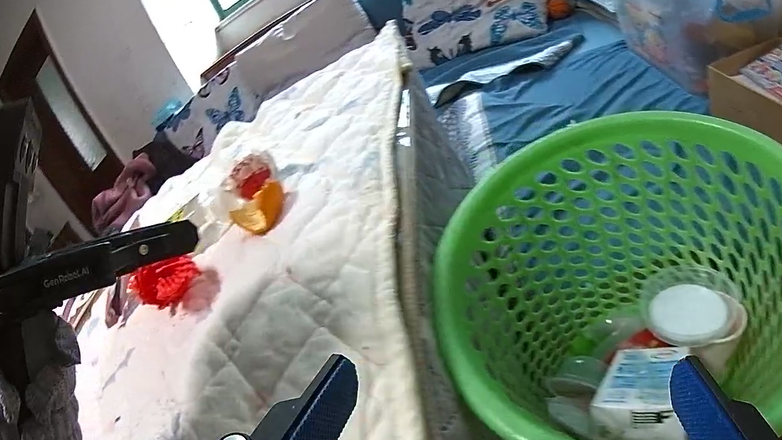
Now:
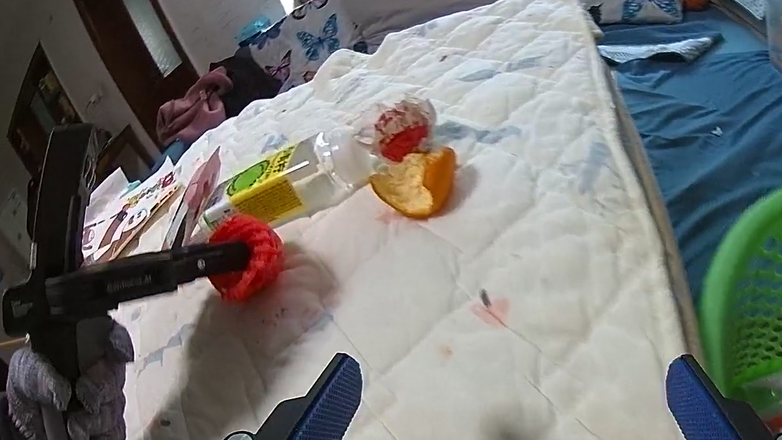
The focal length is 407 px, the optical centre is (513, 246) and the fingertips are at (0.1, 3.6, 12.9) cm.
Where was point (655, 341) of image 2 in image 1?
[373, 268]
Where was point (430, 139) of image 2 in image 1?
[272, 179]
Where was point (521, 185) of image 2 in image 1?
[320, 195]
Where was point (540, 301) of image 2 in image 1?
[315, 262]
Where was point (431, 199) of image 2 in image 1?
[264, 218]
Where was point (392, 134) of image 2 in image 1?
[243, 180]
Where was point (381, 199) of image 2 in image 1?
[240, 226]
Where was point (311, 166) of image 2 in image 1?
[197, 214]
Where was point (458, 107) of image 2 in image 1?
[299, 152]
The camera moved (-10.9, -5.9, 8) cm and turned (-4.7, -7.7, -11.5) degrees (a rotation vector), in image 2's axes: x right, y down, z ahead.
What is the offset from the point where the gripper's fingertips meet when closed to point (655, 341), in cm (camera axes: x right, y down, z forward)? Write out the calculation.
Same point in image 1: (373, 268)
Lens distortion: too large to triangulate
Depth by eye ≈ 15.8 cm
Right of the camera ≈ 5.9 cm
Down from the camera ≈ 3.9 cm
From the fingertips = (right, down, depth) - fingertips = (5.9, 3.9, 15.8) - (0.1, 3.6, 12.9) = (5.8, 0.3, 2.9) cm
If I closed now, would that point be between the fingertips? no
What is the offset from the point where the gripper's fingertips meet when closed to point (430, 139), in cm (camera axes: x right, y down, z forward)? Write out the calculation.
Same point in image 1: (272, 179)
Lens distortion: too large to triangulate
Depth by eye ≈ 28.9 cm
Right of the camera ≈ -6.1 cm
Down from the camera ≈ -7.9 cm
From the fingertips = (right, down, depth) - fingertips = (-6.1, -7.9, 28.9) - (0.1, 3.6, 12.9) = (-6.2, -11.5, 16.0) cm
If I closed now, would that point be between the fingertips? no
